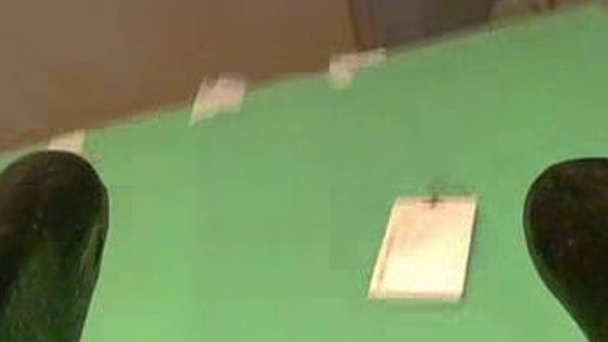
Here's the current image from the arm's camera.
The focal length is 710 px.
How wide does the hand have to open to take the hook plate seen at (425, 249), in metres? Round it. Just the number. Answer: 0.05
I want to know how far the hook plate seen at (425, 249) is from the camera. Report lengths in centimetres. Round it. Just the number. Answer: 38
